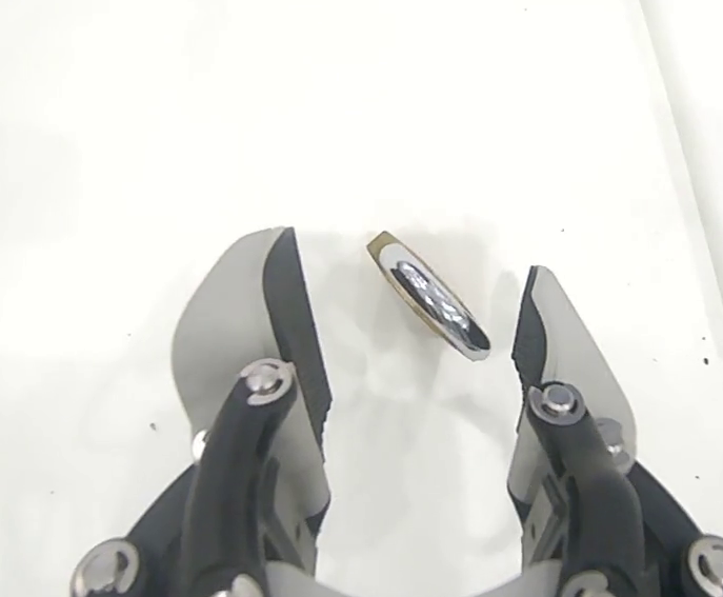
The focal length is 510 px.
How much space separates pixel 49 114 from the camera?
0.17m

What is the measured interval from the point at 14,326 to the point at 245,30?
4.88 inches

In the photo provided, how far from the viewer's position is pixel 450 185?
0.547ft

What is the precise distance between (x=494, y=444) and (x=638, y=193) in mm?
103

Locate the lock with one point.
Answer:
(433,296)

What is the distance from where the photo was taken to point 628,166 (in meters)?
0.16

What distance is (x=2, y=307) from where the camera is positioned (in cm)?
17.7

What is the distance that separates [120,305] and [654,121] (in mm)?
192

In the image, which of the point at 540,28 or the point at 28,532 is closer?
the point at 540,28

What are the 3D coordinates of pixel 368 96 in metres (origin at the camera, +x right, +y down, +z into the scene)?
(0.002, -0.067, 0.165)

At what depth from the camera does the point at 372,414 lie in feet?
0.58

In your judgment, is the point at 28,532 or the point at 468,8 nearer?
the point at 468,8

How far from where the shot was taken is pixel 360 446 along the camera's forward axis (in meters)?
0.18

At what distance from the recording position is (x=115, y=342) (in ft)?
0.58

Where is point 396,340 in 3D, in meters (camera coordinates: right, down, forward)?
(0.012, 0.014, 0.173)

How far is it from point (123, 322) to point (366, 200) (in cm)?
9.0

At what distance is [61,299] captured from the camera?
0.578 feet

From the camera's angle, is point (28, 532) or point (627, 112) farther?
point (28, 532)

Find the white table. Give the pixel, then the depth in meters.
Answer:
(91, 41), 0.168 meters
